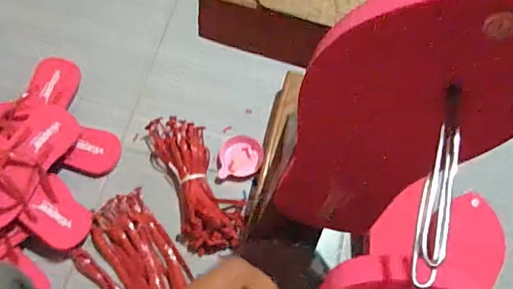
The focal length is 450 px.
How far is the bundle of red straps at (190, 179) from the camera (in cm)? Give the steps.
Endpoints: (171, 116), (215, 253)
True size ≈ 23.4 cm
Size in pixels = √((215 - 171)² + (253 - 116)²) = 144 px
Depth = focal length · true size / size in pixels = 450 · 23.4 / 144 = 73.1 cm
